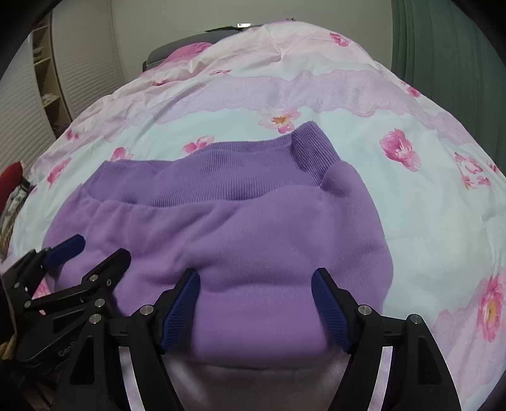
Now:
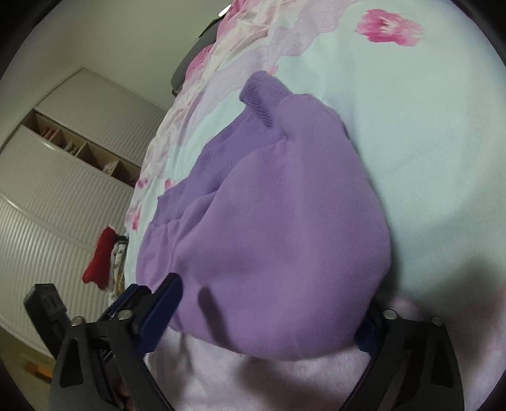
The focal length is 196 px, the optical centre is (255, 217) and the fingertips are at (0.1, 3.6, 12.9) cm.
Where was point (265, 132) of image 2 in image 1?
[297, 171]
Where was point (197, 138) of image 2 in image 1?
[186, 127]
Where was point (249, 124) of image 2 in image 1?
[279, 154]
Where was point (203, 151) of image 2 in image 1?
[214, 149]
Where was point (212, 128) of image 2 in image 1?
[212, 129]
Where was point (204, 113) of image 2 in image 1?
[201, 107]
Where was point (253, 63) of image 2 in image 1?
[271, 93]
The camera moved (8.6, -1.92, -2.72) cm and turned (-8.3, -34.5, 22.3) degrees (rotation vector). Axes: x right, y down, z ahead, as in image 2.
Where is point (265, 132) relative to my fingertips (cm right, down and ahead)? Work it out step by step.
Same point in image 1: (297, 171)
Lens distortion: small
Corrected for the turn = (297, 171) rotated by (8.3, 34.5, -22.3) degrees = (423, 67)
Parallax in x = 423 − 265 = 158 px
Pixels from centre = 423 − 255 = 168 px
Depth = (focal length × move right − pixels from centre × move ahead) / parallax = (196 × 8.6 − 168 × (-2.72)) / 158 = (1685.6 − (-456.96)) / 158 = 2142.56 / 158 = 13.6 cm
Right of the camera ≈ 0.8 cm
Down from the camera ≈ -6.3 cm
Offset = (right, down, depth) − fingertips = (0.8, -6.3, 13.6) − (0.1, 3.6, 12.9) = (0.7, -9.9, 0.7) cm
Between the fingers? no
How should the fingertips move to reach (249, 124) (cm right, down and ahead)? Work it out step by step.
Same point in image 1: (279, 154)
Lens distortion: small
Corrected for the turn = (279, 154) rotated by (8.3, 34.5, -22.3) degrees = (384, 64)
Parallax in x = 384 − 249 = 135 px
Pixels from centre = 384 − 255 = 129 px
Depth = (focal length × move right − pixels from centre × move ahead) / parallax = (196 × 8.6 − 129 × (-2.72)) / 135 = (1685.6 − (-350.88)) / 135 = 2036.48 / 135 = 15.1 cm
Right of the camera ≈ -0.4 cm
Down from the camera ≈ -7.9 cm
Offset = (right, down, depth) − fingertips = (-0.4, -7.9, 15.1) − (0.1, 3.6, 12.9) = (-0.5, -11.5, 2.2) cm
Between the fingers? no
